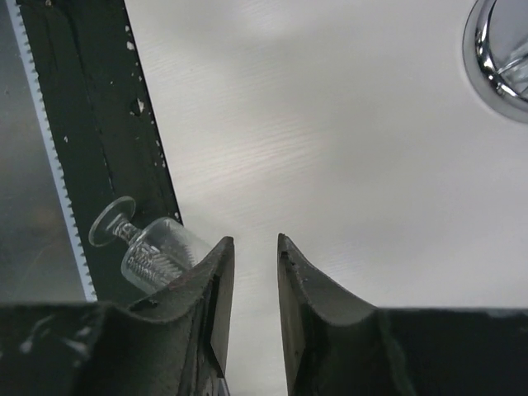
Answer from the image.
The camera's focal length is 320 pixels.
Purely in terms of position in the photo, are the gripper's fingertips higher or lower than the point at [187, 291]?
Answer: higher
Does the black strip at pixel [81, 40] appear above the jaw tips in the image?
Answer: yes
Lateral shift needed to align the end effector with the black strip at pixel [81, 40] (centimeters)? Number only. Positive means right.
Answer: -18.9
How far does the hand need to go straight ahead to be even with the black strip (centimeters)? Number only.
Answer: 26.8
